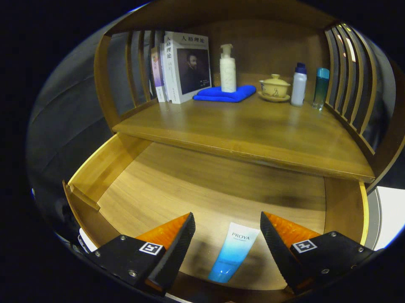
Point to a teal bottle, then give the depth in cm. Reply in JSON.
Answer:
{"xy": [321, 89], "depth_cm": 21.9}

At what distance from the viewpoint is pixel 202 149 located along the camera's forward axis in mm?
183

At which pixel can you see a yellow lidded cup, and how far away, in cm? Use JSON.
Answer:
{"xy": [275, 89], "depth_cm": 27.0}

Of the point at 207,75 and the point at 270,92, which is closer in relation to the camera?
the point at 270,92

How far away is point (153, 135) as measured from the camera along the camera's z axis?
8.98 inches

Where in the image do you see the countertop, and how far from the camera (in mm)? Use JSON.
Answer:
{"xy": [246, 135], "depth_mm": 182}

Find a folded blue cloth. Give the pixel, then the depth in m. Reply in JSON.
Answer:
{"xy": [225, 94], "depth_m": 0.320}

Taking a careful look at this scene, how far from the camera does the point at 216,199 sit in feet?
0.767

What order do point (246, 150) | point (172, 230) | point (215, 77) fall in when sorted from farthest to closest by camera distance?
point (215, 77), point (246, 150), point (172, 230)

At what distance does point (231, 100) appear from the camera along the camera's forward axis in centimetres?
31.4

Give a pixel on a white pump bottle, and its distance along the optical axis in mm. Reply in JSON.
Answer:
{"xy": [228, 69], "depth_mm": 311}

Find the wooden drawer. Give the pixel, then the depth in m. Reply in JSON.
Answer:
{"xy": [120, 168], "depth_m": 0.326}

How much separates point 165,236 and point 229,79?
15.92 inches

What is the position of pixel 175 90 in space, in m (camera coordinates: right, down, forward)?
(-0.081, -0.193, 0.340)

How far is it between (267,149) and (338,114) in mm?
259

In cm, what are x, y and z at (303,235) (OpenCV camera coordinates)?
(7.3, 7.4, 6.4)

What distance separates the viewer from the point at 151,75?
1.185ft

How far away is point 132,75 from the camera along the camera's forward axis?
0.307 m

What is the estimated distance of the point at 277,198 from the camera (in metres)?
0.209

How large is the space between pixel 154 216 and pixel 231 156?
18.7 cm

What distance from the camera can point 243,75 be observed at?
1.271ft

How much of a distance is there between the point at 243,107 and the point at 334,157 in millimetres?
219

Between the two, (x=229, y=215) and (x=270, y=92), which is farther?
(x=270, y=92)
